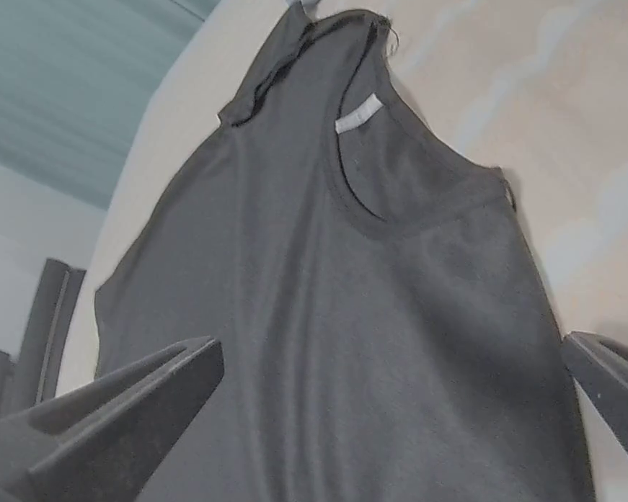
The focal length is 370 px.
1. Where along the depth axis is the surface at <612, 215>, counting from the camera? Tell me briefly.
It's 3.7 inches away.
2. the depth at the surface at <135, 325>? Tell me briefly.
The camera is 17.7 inches from the surface at <135, 325>.
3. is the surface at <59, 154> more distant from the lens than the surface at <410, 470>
yes
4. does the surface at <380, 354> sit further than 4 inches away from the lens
yes
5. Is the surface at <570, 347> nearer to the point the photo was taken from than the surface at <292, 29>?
yes
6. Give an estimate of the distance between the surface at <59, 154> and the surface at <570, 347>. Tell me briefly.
About 105.6 inches.
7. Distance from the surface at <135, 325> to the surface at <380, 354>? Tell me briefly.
Estimated: 15.1 inches.
